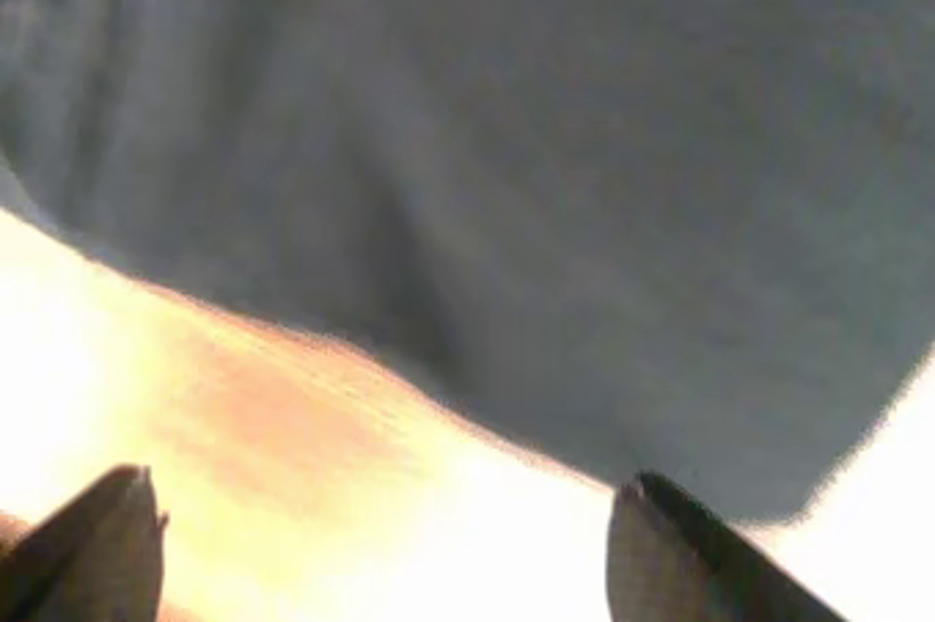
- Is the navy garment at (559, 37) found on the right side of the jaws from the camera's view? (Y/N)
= Y.
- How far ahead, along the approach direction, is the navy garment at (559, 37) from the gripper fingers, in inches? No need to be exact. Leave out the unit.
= 3
